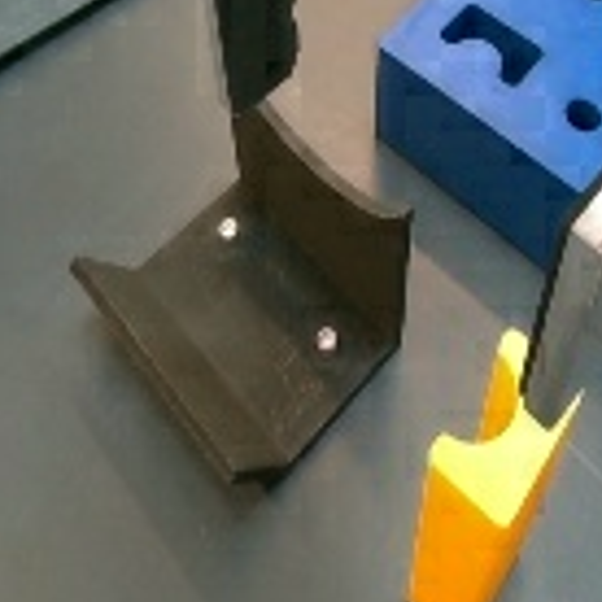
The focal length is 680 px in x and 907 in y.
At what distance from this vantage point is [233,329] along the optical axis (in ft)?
1.13

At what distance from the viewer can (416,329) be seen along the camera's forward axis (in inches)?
13.60

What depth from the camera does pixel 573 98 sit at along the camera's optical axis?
34.4 centimetres

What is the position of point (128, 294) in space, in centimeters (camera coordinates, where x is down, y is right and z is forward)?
(-0.2, -8.2, 33.5)

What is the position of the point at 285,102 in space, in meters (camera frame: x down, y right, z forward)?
(-0.092, -0.008, 0.429)

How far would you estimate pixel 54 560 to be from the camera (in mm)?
302

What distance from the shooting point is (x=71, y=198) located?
40.2 centimetres

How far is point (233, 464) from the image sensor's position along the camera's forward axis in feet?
0.91

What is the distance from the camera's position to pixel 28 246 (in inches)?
15.21

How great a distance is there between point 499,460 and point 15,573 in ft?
0.70

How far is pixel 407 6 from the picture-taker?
0.47 metres

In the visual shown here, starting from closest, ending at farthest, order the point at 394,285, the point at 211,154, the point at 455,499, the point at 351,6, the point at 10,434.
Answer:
the point at 455,499 < the point at 394,285 < the point at 10,434 < the point at 211,154 < the point at 351,6

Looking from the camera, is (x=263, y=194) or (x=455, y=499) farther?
(x=263, y=194)

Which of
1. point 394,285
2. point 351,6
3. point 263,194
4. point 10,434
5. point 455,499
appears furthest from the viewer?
point 351,6

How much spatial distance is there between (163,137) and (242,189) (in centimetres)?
6.6

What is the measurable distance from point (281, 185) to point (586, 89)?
16.4 cm

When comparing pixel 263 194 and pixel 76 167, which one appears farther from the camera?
pixel 76 167

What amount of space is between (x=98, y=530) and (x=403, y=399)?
14.7 cm

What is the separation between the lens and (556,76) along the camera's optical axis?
0.35m

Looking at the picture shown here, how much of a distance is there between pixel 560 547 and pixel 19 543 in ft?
0.78

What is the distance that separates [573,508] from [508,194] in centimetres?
12.6

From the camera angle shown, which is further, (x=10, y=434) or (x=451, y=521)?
(x=10, y=434)

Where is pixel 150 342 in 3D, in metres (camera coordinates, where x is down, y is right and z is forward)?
(0.014, -0.067, 0.312)
